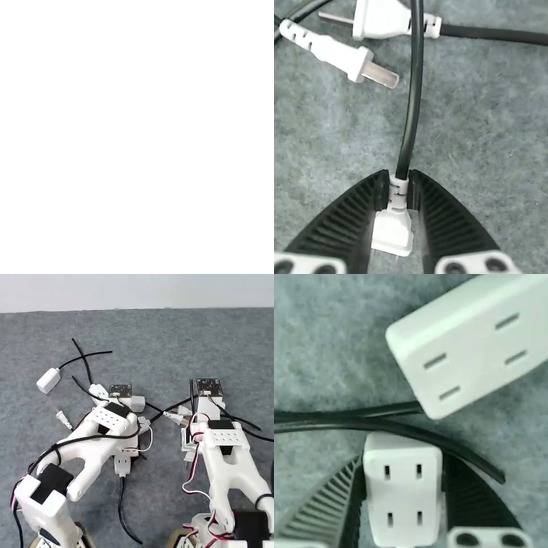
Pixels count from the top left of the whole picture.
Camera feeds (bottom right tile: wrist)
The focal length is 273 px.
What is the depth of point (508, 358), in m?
0.08
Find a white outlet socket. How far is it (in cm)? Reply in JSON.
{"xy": [403, 502], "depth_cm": 11.3}
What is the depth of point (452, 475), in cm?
10.5
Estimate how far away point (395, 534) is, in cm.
12.3
